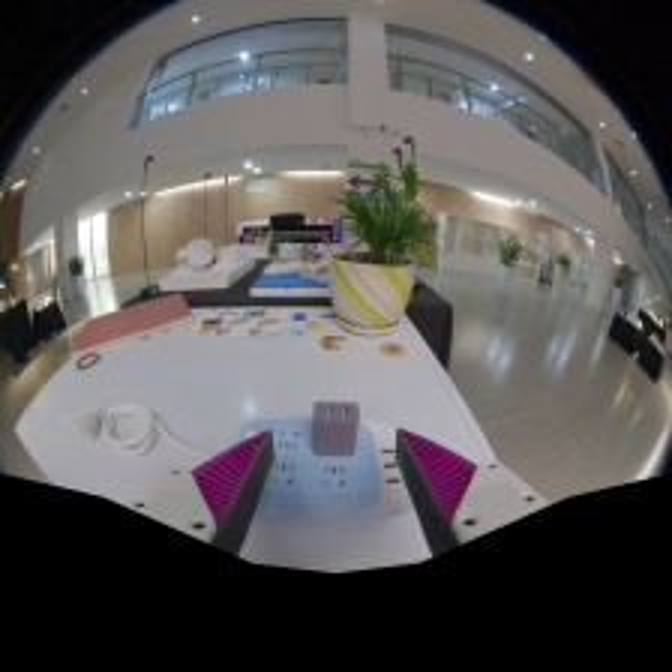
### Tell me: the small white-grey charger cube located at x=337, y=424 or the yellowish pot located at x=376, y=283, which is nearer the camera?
The small white-grey charger cube is nearer the lens.

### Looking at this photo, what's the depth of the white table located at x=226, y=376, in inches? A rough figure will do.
It's about 15 inches away.

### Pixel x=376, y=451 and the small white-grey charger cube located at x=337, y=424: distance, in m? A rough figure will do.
About 0.07 meters apart.

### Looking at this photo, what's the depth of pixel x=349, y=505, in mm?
The depth is 180 millimeters.

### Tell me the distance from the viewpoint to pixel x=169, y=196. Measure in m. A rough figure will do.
Looks like 4.44 meters.

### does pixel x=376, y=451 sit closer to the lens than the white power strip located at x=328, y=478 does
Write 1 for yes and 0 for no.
0

